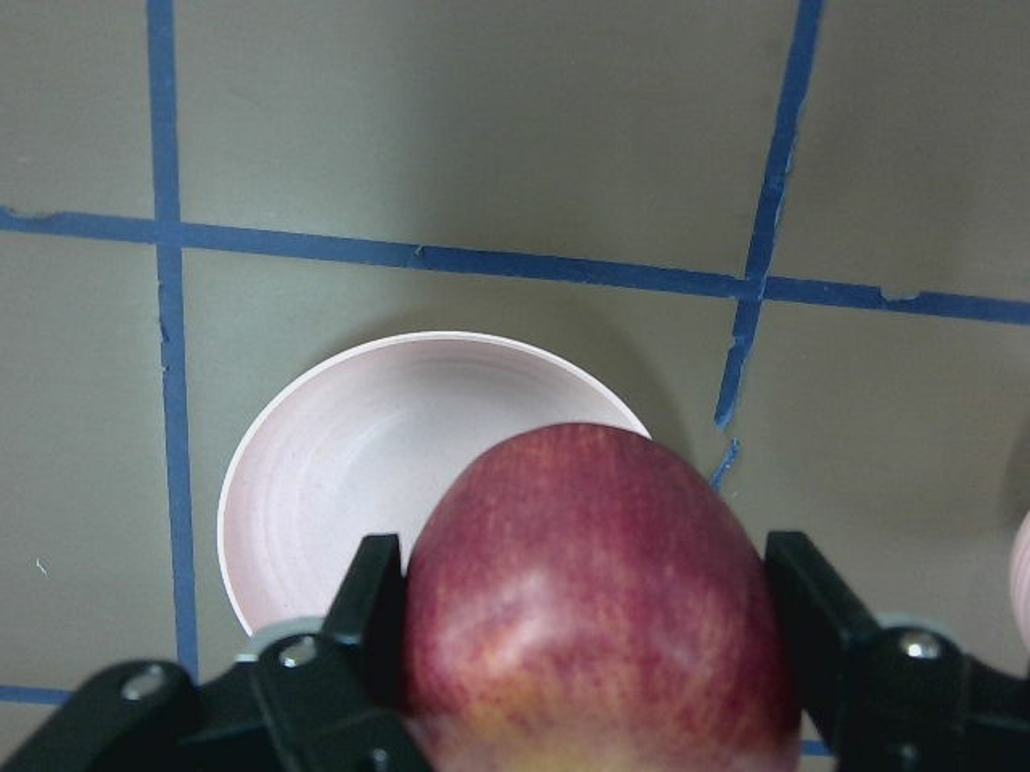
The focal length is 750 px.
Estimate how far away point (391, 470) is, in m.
0.332
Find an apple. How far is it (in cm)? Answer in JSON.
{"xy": [591, 631], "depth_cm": 10.6}
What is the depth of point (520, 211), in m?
0.302
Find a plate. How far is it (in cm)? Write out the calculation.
Position in the image: (359, 446)
Opposite edges: (218, 545), (559, 357)
Span in pixels = sqrt((559 - 218)^2 + (545 - 357)^2) = 389 px
Real span: about 16.4 cm
Depth = focal length * real span / span in pixels = 750 * 16.4 / 389 = 31.6 cm
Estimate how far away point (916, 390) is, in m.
0.330
